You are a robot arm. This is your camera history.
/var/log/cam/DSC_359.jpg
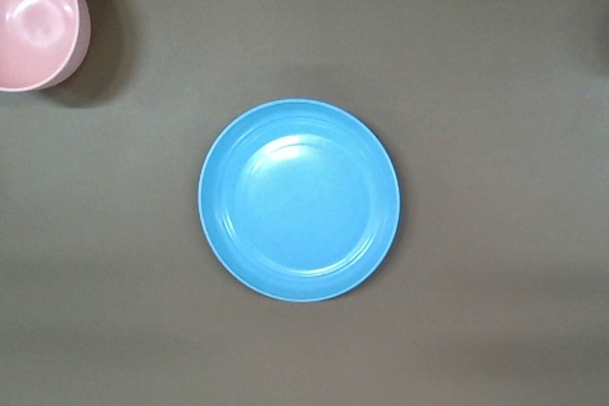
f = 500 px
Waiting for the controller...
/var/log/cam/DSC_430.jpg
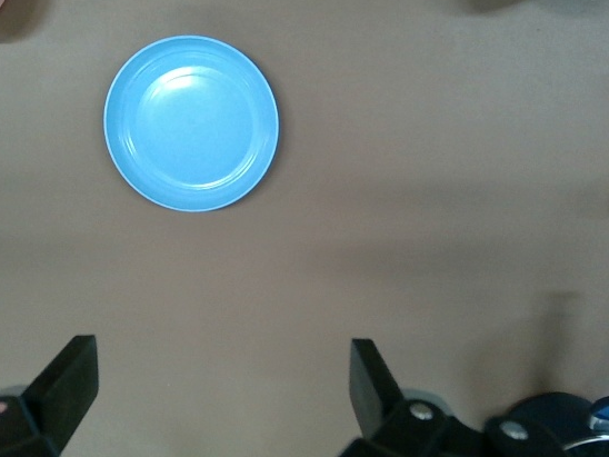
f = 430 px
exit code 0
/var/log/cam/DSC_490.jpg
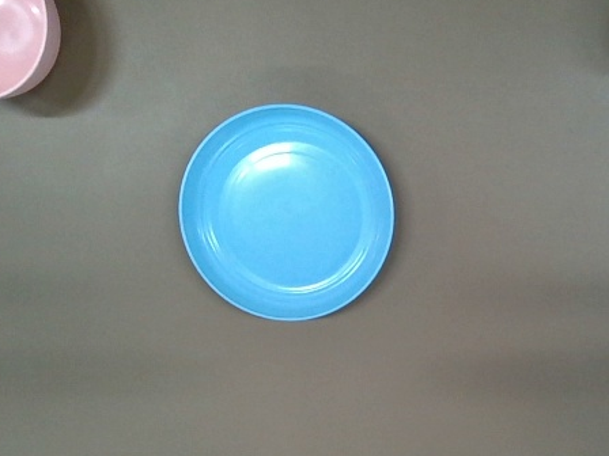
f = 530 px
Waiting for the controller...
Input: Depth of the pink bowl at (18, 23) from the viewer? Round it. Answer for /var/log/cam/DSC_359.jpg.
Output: Relative to the camera, the pink bowl at (18, 23) sits at a depth of 18 in.
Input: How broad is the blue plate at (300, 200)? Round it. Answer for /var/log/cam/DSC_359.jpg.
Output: The real width of the blue plate at (300, 200) is roughly 8 in.
